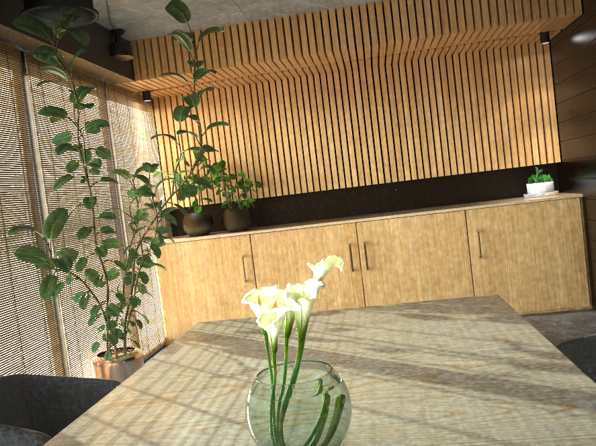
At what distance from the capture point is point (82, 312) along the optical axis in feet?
17.4

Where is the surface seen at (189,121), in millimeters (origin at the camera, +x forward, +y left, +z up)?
(7557, 1371, 1295)

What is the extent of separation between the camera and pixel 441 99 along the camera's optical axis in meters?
7.15

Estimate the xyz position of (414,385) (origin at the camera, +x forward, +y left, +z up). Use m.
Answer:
(2.11, -0.41, -0.58)

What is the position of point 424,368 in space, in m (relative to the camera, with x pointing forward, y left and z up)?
(2.29, -0.49, -0.56)

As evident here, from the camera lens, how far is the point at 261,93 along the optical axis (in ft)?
24.3

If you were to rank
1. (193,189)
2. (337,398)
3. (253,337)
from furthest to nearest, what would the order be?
(193,189) → (253,337) → (337,398)

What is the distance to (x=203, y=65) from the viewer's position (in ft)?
20.8

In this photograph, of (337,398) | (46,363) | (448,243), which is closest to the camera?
(337,398)

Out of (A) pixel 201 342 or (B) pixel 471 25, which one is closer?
(A) pixel 201 342

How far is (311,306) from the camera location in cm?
158

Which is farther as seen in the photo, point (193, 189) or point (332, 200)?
point (332, 200)

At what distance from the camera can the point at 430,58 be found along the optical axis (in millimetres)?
7129

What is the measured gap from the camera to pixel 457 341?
8.56 feet

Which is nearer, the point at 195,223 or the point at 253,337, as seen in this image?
the point at 253,337

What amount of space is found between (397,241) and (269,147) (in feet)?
6.61

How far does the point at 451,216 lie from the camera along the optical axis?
21.8 feet

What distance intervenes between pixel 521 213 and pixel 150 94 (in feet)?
15.1

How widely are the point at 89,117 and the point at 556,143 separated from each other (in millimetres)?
5227

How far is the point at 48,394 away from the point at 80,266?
6.65ft

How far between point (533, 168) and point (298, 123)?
2923 mm

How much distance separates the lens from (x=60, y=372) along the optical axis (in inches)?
190

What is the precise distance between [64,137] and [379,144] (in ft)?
12.8
